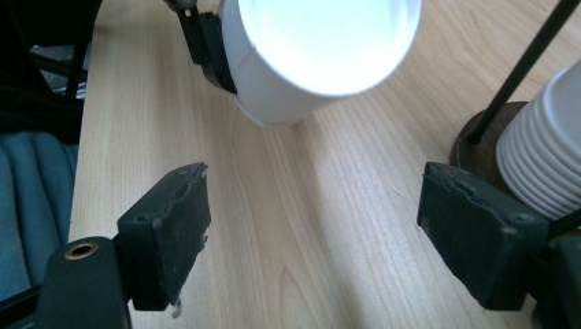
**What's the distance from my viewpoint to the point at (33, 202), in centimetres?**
The point at (33, 202) sits about 20.3 cm away.

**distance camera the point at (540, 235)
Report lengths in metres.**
I'd estimate 0.062 m.

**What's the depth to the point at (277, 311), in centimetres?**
Somewhere near 15.7 cm.

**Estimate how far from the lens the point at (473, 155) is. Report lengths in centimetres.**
I'd say 18.2 cm.

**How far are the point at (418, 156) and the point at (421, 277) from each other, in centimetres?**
My estimate is 7.7 cm.

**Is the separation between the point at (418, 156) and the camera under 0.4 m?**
Yes

